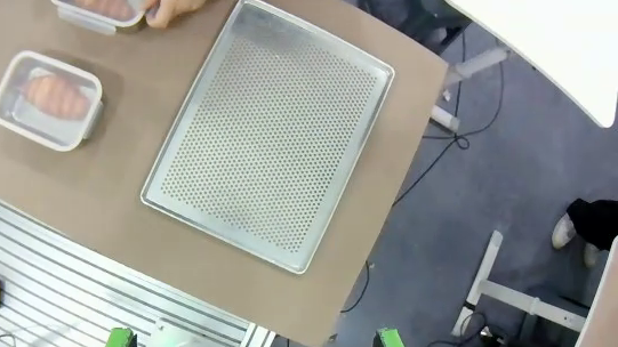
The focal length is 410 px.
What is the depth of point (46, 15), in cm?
64.3
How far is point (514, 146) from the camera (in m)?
1.65
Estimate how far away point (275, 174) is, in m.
0.69
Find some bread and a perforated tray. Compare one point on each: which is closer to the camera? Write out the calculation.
Bread: pixel (104, 0), depth ≈ 60.7 cm
Perforated tray: pixel (258, 154), depth ≈ 68.8 cm
Depths: 60.7 < 68.8
Closer to the camera: bread
